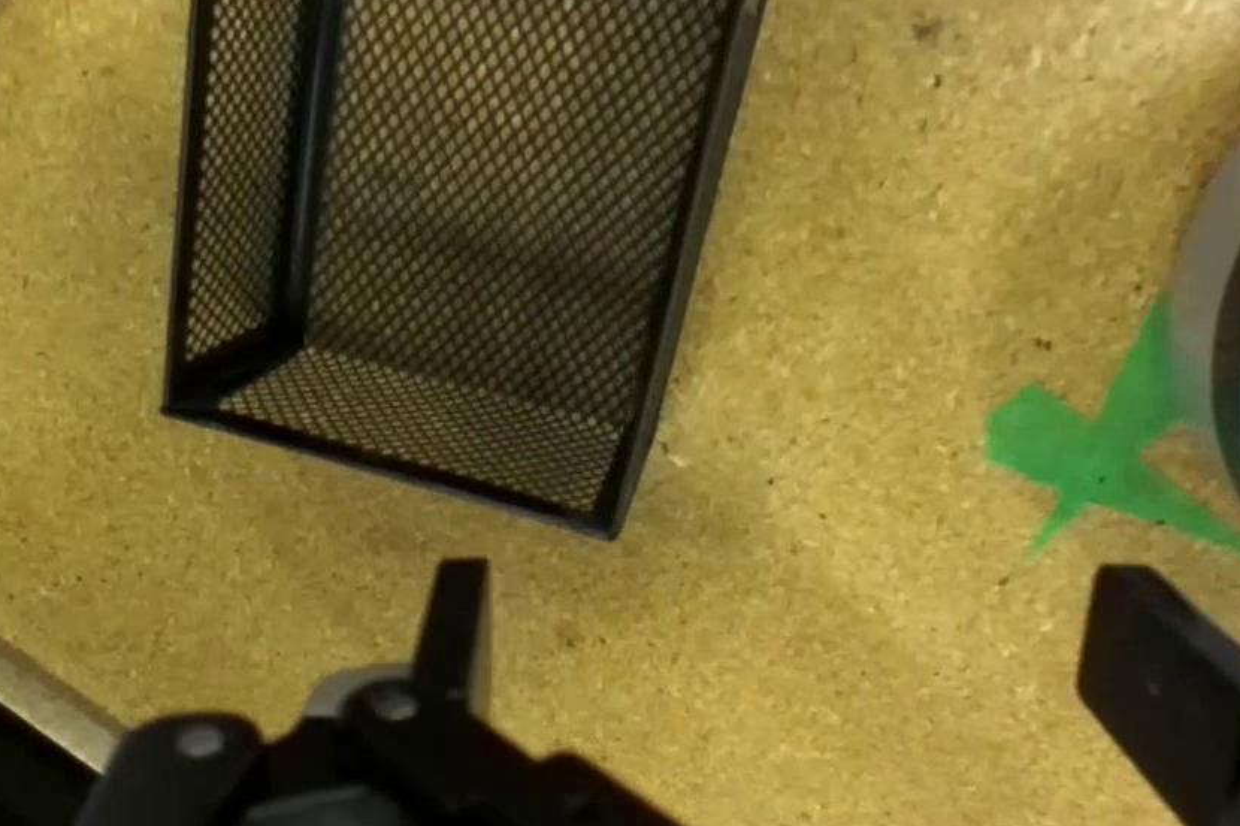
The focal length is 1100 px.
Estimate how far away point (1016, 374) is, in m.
0.25
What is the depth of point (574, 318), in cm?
26.3
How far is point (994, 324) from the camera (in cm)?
24.6
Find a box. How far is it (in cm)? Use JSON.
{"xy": [498, 160], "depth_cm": 25.4}
